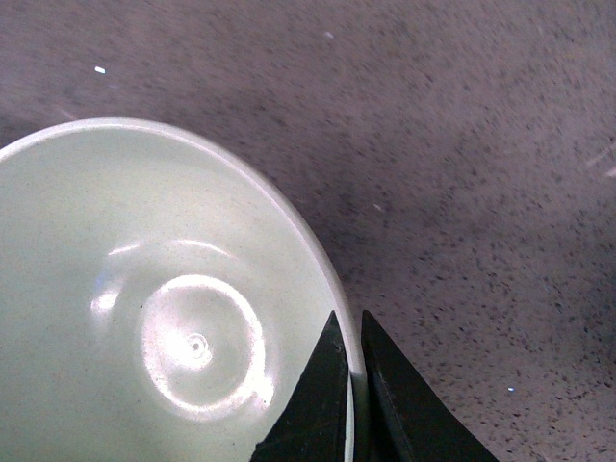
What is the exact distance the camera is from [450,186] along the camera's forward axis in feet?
0.649

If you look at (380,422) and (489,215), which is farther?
(489,215)

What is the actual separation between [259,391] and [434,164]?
14.1 cm

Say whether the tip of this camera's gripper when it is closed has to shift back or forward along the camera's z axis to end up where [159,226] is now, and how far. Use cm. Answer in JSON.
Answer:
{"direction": "forward", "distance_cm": 3.6}

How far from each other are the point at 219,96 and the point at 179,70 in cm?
3.4

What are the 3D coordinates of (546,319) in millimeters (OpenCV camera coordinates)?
(112, 39, 179)

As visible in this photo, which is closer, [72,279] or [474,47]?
[72,279]

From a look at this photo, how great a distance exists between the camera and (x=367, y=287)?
0.635 feet

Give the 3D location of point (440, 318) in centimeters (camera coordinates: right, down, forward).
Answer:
(6.4, 4.0, 18.6)

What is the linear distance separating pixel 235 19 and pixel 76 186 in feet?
0.561

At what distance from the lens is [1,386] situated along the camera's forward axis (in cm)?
13.0

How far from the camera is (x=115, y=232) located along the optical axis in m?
0.137

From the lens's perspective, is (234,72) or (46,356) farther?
(234,72)

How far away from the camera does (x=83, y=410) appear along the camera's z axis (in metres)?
0.139

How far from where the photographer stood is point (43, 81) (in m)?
0.251

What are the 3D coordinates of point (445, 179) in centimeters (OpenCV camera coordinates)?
(7.1, -2.9, 19.9)

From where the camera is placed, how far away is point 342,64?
8.68 inches

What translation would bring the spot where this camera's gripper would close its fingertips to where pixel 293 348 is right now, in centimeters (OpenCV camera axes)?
(-1.3, 1.6, 3.1)

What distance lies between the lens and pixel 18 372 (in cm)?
13.3

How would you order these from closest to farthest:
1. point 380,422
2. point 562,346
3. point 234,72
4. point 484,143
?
point 380,422
point 562,346
point 484,143
point 234,72

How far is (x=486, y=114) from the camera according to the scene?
0.202 metres

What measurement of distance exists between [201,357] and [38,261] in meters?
0.066

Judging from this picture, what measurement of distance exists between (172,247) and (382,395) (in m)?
0.098

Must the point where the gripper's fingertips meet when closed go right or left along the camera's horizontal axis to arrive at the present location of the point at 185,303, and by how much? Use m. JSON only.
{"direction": "left", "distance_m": 0.054}

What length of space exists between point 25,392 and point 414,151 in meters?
0.198

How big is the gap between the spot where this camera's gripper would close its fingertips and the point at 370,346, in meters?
0.018

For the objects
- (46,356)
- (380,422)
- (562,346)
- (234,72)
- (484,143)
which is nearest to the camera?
(380,422)
